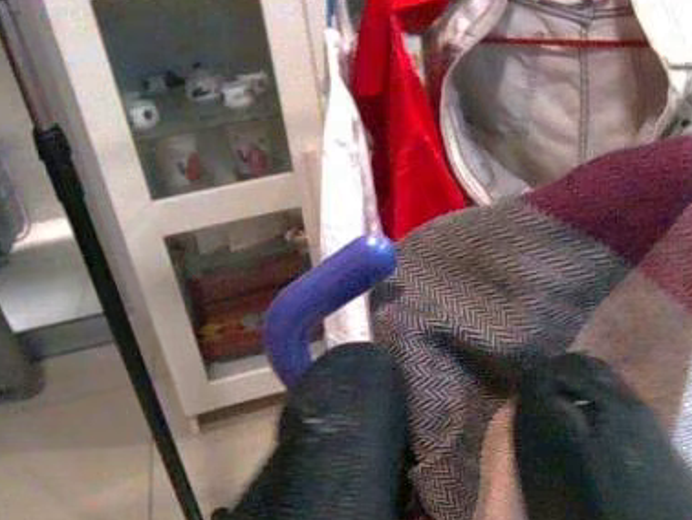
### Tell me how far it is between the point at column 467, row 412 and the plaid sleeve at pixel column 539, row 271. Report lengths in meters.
Just about 0.022 metres.

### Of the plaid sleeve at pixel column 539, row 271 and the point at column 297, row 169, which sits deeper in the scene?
The farther one is the point at column 297, row 169.

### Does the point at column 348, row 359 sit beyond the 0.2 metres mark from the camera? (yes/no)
No.

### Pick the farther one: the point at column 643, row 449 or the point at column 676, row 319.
Farther: the point at column 676, row 319

